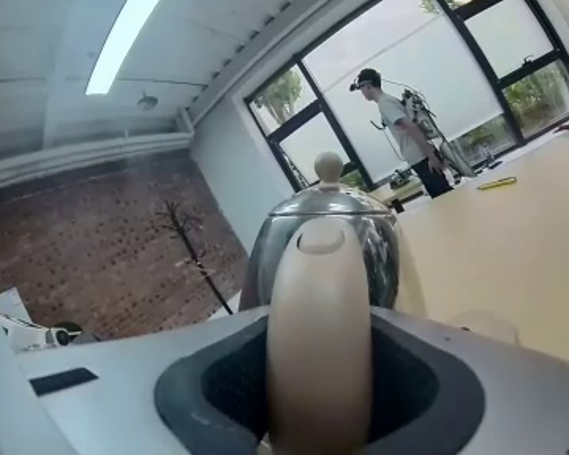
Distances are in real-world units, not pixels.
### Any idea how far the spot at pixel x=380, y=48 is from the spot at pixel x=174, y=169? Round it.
The distance is about 2.9 m.

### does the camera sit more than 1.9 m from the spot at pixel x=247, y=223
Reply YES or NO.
YES.

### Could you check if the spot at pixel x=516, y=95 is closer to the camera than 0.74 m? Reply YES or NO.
NO.

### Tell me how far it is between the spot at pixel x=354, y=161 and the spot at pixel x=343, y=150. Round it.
That's roughly 0.2 m.

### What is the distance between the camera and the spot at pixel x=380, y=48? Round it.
It's 1.9 m away.

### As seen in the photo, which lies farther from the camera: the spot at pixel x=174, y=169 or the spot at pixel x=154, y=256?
It's the spot at pixel x=174, y=169.

